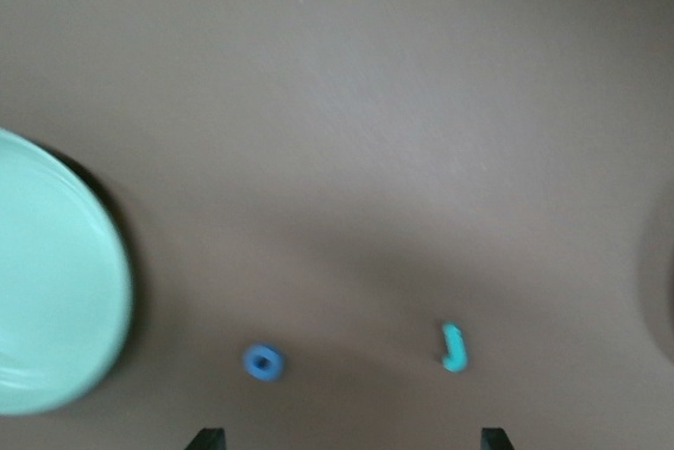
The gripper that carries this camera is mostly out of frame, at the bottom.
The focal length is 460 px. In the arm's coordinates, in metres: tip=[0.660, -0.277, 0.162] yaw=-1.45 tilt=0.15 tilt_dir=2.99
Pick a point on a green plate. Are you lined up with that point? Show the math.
Green plate: at (65, 295)
Where the gripper would land: (377, 297)
Offset right in the image ≈ -0.227 m
Offset up in the image ≈ 0.006 m
Image right, in the arm's axes = (cos(yaw), sin(yaw)) = (cos(-1.45), sin(-1.45)) = (0.121, -0.993)
Image up, in the arm's axes = (-sin(yaw), cos(yaw)) = (0.993, 0.121)
Move = offset right × image right + offset up × image up = -0.227 × (0.121, -0.993) + 0.006 × (0.993, 0.121) = (-0.022, 0.226) m
New position = tip + move = (0.660, -0.277) + (-0.022, 0.226) = (0.638, -0.051) m
Length of the move = √((-0.022)² + 0.226²) = 0.227 m
Lined up (within 0.02 m)? 0.227 ≥ 0.02, so no
